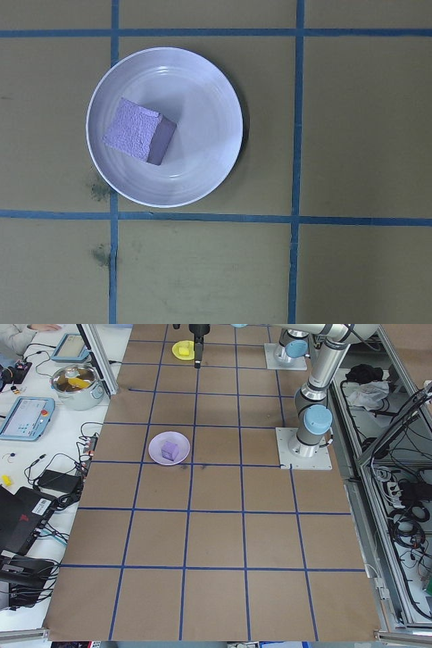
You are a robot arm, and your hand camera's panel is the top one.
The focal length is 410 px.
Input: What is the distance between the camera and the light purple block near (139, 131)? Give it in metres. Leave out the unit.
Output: 0.477
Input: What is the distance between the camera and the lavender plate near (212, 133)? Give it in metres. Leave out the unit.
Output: 0.533
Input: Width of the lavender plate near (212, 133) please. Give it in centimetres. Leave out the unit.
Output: 19.8
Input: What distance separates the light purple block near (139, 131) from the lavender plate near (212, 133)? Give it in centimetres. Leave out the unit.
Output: 9.7
